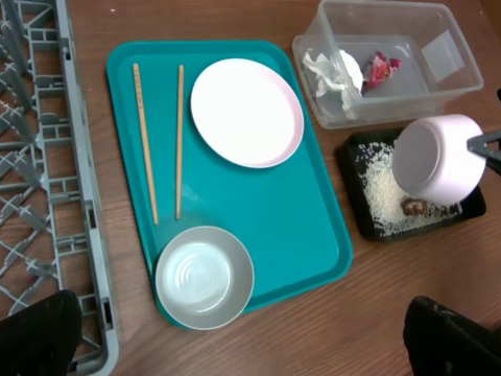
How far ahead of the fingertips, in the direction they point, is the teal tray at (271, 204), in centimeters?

Still 38.1 centimeters.

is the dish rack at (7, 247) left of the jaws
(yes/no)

Yes

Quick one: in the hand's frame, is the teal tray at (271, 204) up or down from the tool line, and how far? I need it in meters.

Move the gripper 0.175 meters down.

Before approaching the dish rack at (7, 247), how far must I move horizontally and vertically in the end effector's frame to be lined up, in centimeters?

Move 25.1 centimeters to the left and 14.1 centimeters down.

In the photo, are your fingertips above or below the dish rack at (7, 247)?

The fingertips appear below the dish rack at (7, 247) in the photo.

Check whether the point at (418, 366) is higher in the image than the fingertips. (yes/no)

No.

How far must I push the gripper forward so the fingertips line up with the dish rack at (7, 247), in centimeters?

About 22.2 centimeters along the axis.

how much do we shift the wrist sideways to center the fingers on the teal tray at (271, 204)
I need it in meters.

0.042 meters to the right or so.

